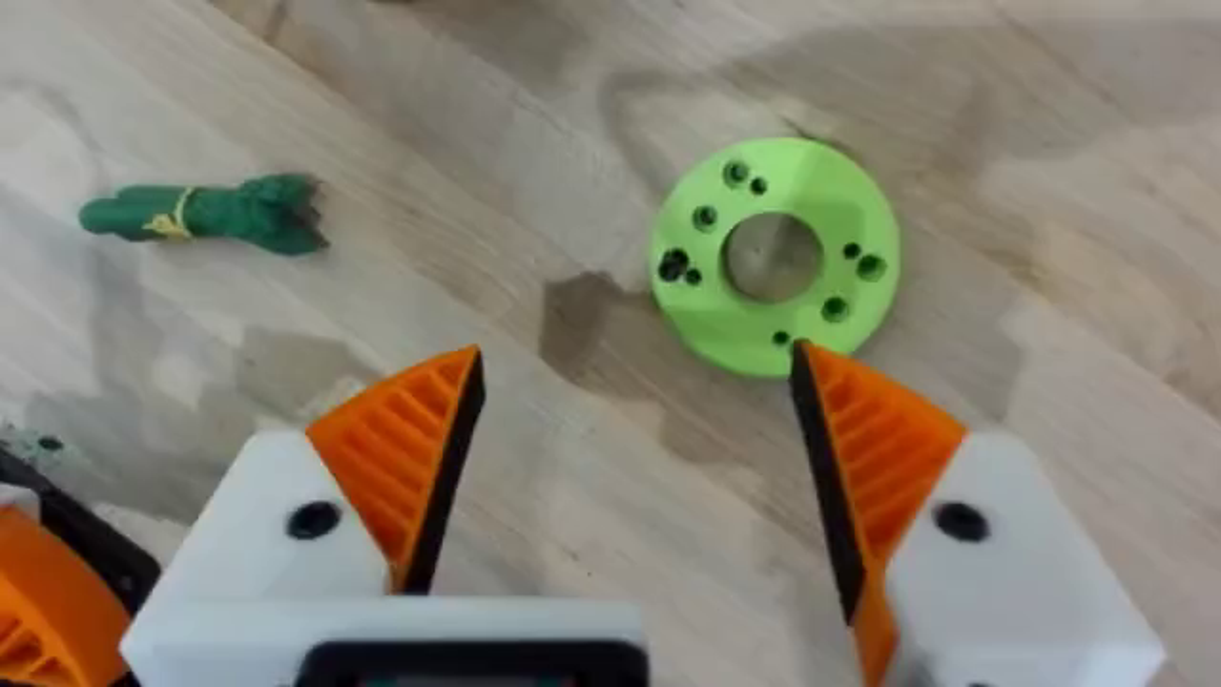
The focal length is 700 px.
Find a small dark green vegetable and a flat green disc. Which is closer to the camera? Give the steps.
Small dark green vegetable: pixel (201, 210), depth ≈ 29.8 cm
Flat green disc: pixel (773, 254), depth ≈ 27.1 cm
Compare the depths: 27.1 < 29.8
Answer: flat green disc
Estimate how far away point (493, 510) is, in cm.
33.5
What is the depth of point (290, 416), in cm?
34.5
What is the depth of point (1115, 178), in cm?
24.1
